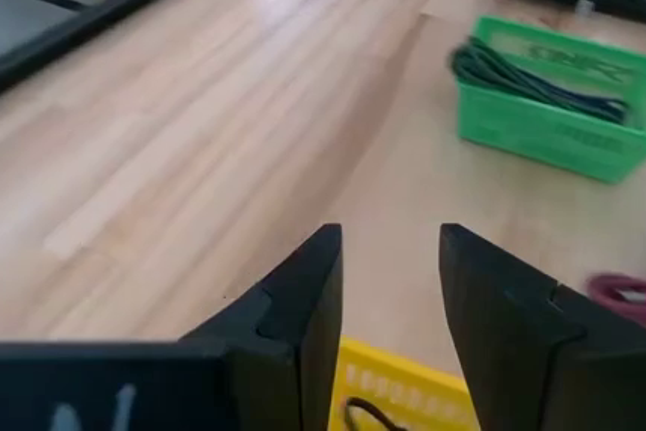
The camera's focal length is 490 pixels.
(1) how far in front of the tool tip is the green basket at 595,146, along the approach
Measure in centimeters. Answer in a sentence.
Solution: Along the tool axis, the green basket at 595,146 sits beyond the tool tip by 23 cm.
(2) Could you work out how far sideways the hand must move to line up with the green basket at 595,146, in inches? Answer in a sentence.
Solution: Laterally, the green basket at 595,146 lies away from the gripper tips by 6 in right.
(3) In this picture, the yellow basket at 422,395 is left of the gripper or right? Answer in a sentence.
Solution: Relative to the gripper, the yellow basket at 422,395 is on the right.
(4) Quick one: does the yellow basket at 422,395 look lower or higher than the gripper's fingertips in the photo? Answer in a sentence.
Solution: The yellow basket at 422,395 is lower in the photo.
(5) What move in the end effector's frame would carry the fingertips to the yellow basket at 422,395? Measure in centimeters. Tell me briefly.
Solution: You'd move 2 cm right, 10 cm down and 5 cm forward.
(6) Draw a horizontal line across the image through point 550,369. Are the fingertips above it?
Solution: Yes.
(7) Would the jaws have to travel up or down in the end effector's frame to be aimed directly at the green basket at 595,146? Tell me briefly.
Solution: It's down in the gripper's frame.
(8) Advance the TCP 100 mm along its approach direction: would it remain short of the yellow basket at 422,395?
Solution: no
